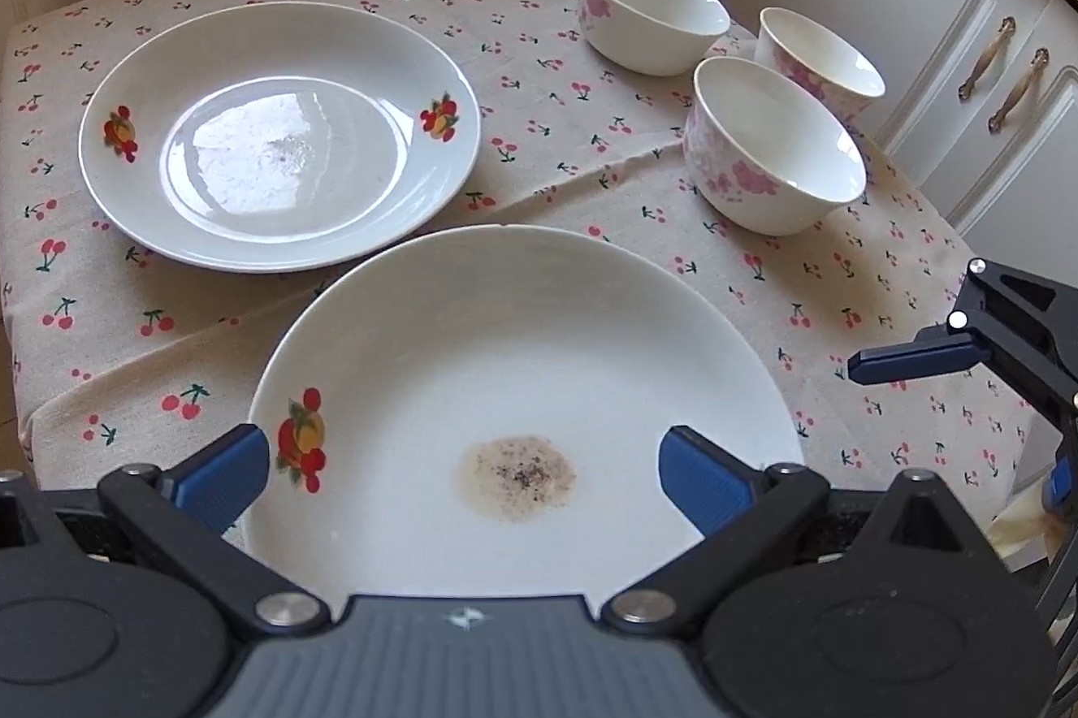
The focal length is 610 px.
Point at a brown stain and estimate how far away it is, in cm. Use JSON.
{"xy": [521, 477], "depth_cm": 19.3}
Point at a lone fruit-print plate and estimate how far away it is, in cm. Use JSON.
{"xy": [279, 140], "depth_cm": 27.5}
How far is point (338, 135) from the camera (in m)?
0.284
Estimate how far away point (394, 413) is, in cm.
19.4
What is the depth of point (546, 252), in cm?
21.2
